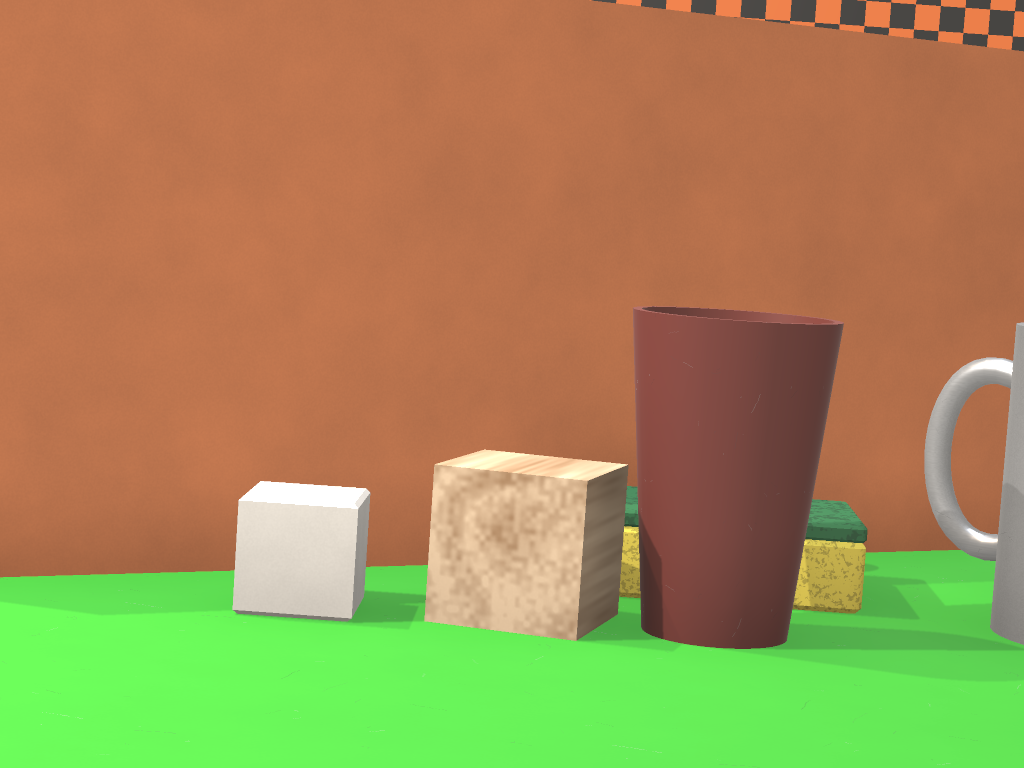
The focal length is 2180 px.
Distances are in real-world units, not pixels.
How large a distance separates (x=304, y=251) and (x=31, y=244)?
10.2 centimetres

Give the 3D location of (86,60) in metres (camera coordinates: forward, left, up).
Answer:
(0.750, 0.146, 0.111)

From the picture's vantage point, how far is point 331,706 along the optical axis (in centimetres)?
60.2

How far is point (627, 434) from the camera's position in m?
0.87

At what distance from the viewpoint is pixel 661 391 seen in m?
0.71

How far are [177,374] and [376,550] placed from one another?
0.11 meters

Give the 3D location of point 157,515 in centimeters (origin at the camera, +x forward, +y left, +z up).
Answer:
(78.1, 12.7, -4.7)

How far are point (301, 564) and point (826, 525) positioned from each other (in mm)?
197

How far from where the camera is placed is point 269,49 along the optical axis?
0.78 meters

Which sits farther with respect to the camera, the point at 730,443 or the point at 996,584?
the point at 996,584

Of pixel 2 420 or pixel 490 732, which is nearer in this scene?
pixel 490 732

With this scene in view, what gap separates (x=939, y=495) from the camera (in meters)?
0.81

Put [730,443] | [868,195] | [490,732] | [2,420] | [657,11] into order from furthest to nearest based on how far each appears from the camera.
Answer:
[868,195]
[657,11]
[2,420]
[730,443]
[490,732]

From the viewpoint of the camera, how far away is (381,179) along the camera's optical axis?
80.9 cm

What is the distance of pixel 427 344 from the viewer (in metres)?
0.82

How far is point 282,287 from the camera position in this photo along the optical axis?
2.606 ft

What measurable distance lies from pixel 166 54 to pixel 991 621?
35.5 centimetres
